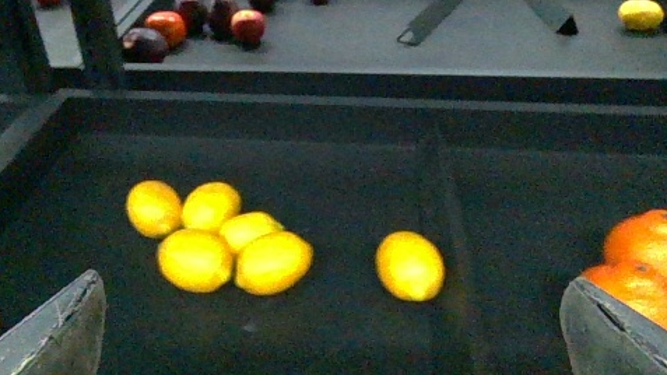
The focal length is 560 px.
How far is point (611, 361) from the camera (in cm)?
8.6
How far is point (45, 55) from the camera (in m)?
0.973
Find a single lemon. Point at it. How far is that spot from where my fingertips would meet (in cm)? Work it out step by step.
Where the fingertips would meet: at (330, 295), depth ≈ 10.0 cm
Single lemon: at (411, 266), depth ≈ 59.0 cm
Ahead = object depth − fingertip depth = 59.0 − 10.0 = 49.0 cm
Right of the fingertips ≈ 12.4 cm
Down from the fingertips ≈ 7.9 cm
Distance = √(ahead² + right² + down²) = √(49.0² + 12.4² + 7.9²) = 51.2 cm
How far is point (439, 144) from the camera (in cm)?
78.8
